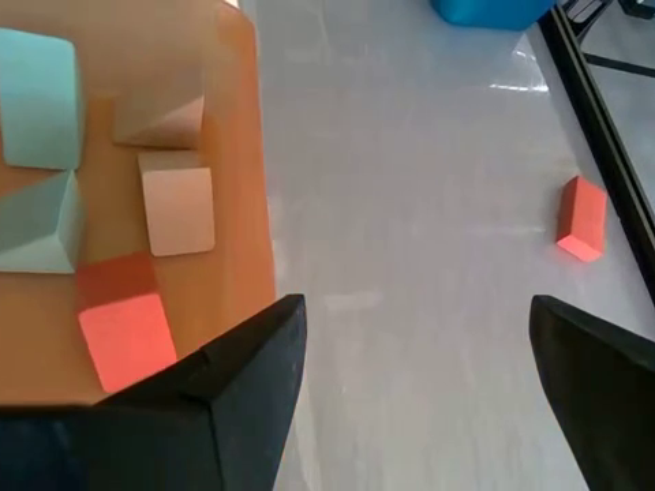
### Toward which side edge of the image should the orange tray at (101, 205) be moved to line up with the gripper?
right

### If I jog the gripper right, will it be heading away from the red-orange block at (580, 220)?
no

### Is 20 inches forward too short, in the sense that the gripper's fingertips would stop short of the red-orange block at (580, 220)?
no

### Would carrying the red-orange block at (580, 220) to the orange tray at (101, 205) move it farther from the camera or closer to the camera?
closer

